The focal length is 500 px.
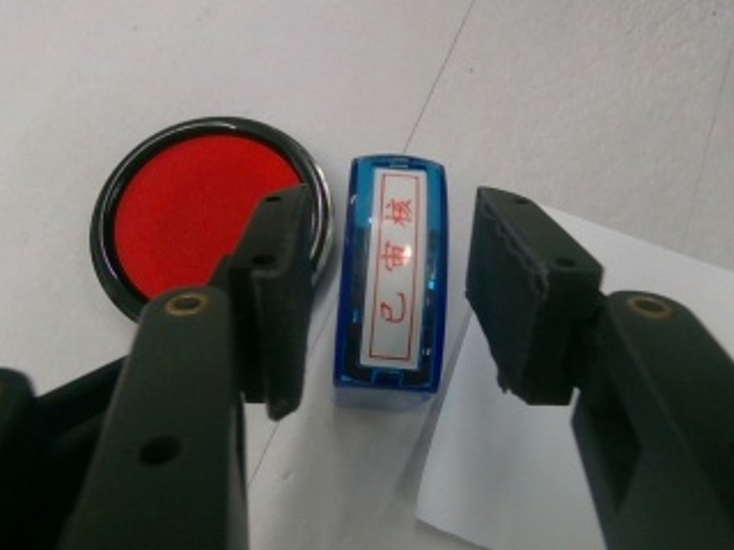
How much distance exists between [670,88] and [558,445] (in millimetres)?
128

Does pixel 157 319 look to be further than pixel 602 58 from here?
No

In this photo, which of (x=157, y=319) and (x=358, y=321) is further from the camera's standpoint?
(x=358, y=321)

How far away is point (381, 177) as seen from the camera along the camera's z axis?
0.106 m

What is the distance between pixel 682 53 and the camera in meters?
0.177

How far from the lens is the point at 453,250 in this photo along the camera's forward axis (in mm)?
152

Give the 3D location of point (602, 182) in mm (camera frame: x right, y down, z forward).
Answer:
(75, -30, 160)

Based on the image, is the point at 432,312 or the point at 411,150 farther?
the point at 411,150

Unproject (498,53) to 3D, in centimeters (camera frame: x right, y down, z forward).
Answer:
(4.6, -7.7, 17.4)

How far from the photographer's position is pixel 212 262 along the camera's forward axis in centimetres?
13.6

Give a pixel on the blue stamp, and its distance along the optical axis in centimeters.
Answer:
(391,280), 10.3 centimeters

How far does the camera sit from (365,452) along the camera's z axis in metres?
0.133

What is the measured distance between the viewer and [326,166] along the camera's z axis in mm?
159

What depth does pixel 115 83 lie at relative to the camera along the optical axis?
16.7 cm

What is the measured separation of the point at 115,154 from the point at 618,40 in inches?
6.99

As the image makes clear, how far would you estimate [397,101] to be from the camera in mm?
167

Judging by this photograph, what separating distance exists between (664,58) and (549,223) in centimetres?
12.9

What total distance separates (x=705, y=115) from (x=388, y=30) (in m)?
0.112
